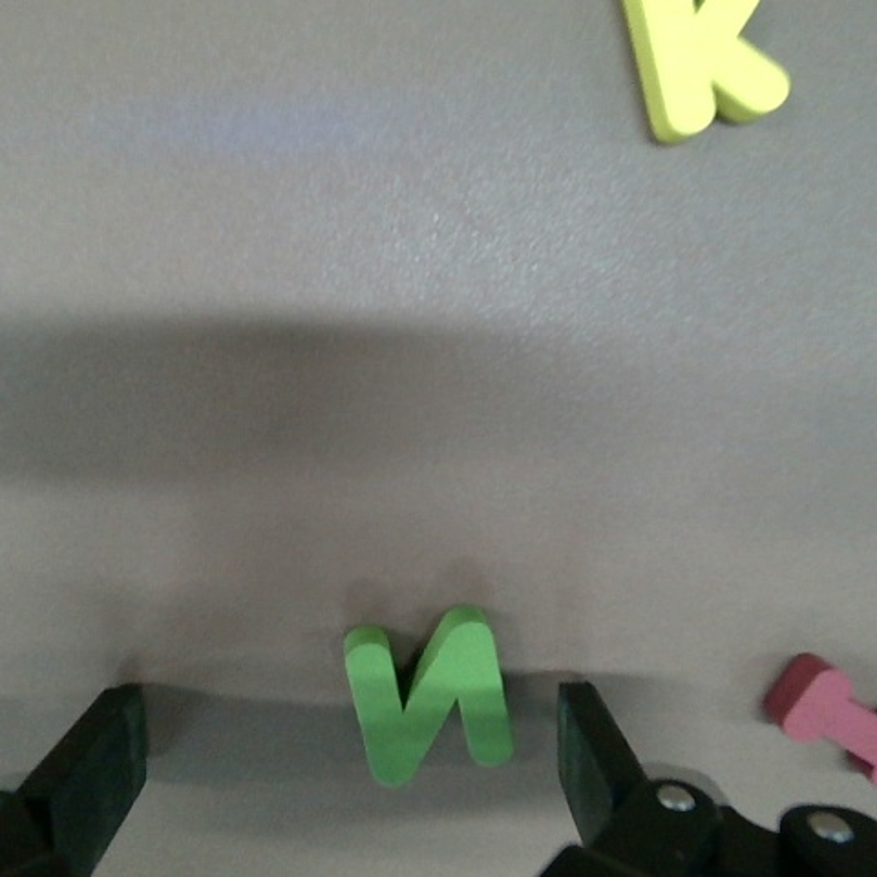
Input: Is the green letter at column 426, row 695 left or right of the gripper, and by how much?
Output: 1.6 cm to the right
